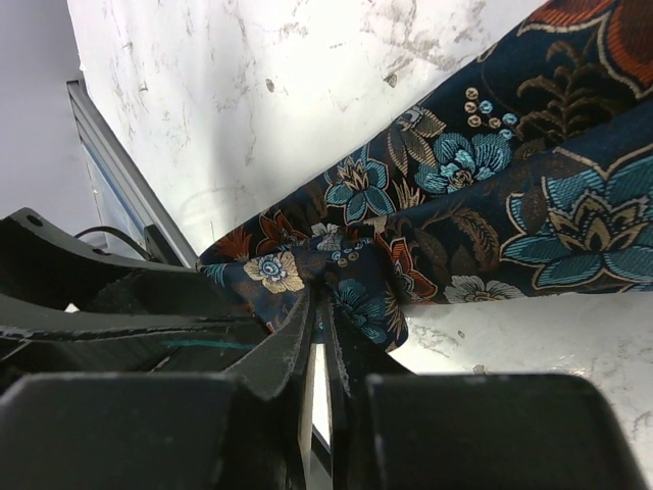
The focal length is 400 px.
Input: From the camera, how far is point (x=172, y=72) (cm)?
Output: 22.7
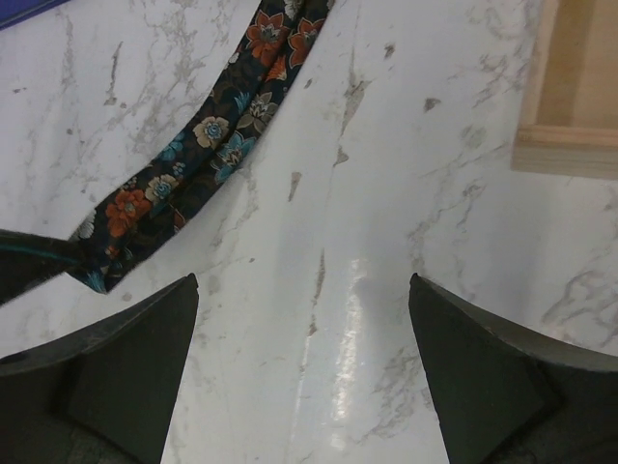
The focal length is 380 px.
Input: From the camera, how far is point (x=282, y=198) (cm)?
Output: 25.6
